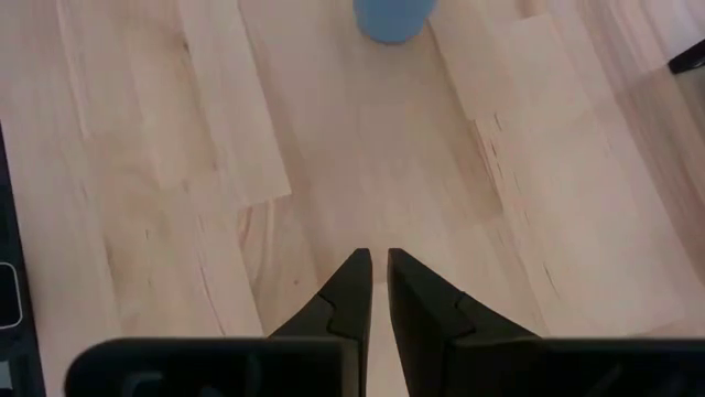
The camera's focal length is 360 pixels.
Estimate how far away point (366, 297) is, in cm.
7.4
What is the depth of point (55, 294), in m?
0.246
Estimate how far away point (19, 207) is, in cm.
25.6
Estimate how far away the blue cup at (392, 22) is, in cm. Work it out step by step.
True size ~ 4.9 cm
Edge pixels: (357, 22), (424, 22)
Apparent size = 424 - 357 = 67 px
Depth = focal length * true size / apparent size = 360 * 4.9 / 67 = 26.3 cm
